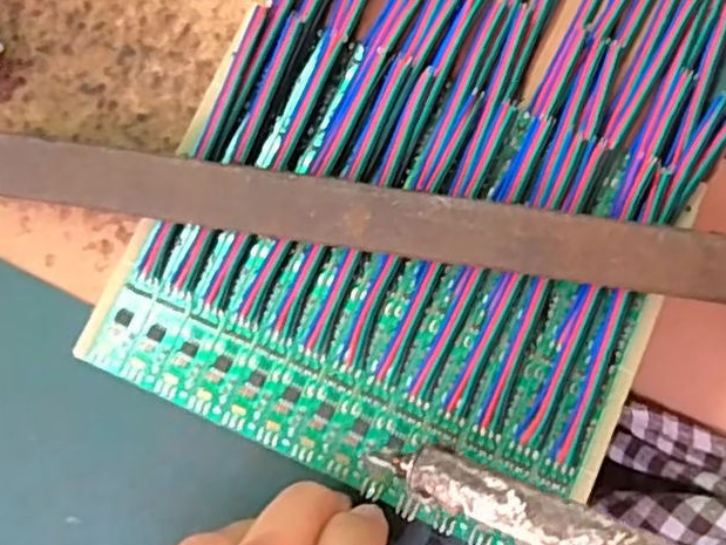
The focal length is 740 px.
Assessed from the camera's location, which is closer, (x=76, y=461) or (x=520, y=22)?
(x=520, y=22)

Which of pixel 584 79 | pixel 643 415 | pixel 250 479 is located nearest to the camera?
pixel 584 79

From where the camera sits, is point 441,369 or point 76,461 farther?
point 76,461

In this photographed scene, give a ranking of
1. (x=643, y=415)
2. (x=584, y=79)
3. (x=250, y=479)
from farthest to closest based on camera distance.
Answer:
1. (x=643, y=415)
2. (x=250, y=479)
3. (x=584, y=79)

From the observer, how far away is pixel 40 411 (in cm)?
26.8

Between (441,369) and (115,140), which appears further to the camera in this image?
(115,140)

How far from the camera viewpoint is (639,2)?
0.23 meters

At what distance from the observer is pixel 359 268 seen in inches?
9.65

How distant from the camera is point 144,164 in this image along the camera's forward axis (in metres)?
0.24

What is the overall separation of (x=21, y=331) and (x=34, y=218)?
37 millimetres

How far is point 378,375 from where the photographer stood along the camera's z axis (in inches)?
9.57

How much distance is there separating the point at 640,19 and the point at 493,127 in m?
0.06

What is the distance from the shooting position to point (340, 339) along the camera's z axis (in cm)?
24.6

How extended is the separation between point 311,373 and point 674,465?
0.23 meters

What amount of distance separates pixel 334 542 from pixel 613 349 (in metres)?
0.10

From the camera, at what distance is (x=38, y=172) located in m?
0.25

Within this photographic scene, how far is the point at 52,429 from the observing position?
267mm

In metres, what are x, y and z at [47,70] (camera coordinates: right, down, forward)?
(-0.107, -0.071, 0.271)

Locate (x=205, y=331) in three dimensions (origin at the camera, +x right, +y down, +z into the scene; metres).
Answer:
(-0.048, 0.017, 0.255)

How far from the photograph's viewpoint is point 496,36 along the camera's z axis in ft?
0.77

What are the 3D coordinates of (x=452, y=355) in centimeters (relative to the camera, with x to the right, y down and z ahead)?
(2.9, 2.6, 23.9)

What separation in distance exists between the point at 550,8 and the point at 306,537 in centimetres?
17.6

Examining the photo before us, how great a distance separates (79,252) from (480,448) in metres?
0.14
